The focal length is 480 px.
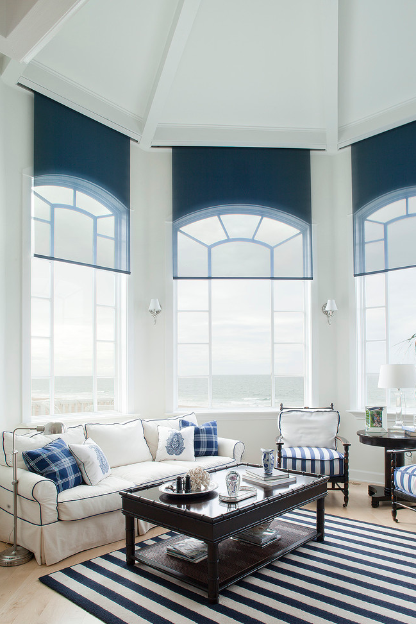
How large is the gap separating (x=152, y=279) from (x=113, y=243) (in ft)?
2.16

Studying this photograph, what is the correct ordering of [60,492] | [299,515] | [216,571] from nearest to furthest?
[216,571], [60,492], [299,515]

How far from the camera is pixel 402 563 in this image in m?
3.27

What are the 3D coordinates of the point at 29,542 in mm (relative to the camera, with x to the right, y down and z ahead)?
(-1266, 1635, 3378)

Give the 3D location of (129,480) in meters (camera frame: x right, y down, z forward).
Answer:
(-0.66, 1.42, 4.02)

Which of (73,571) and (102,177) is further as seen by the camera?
(102,177)

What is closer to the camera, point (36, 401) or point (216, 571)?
point (216, 571)

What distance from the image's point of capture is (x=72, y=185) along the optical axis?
505 centimetres

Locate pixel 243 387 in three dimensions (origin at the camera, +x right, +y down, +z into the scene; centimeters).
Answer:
(110, 230, 1456)

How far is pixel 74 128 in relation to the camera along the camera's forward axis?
5.09 m

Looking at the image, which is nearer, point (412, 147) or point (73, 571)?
point (73, 571)

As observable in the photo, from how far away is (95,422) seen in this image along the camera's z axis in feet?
16.4

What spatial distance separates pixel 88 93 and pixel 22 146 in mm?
1005

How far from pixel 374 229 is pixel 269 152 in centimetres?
162

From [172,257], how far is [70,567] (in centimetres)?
357

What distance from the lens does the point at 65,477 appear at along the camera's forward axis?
12.0ft

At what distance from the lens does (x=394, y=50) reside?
16.3 ft

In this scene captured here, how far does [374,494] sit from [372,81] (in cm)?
445

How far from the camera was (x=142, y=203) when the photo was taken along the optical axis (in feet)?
19.3

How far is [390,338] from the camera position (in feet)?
18.2

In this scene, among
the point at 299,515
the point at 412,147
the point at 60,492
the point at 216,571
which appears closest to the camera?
the point at 216,571

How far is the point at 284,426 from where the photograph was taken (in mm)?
5259

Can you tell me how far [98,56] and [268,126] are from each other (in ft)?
7.00
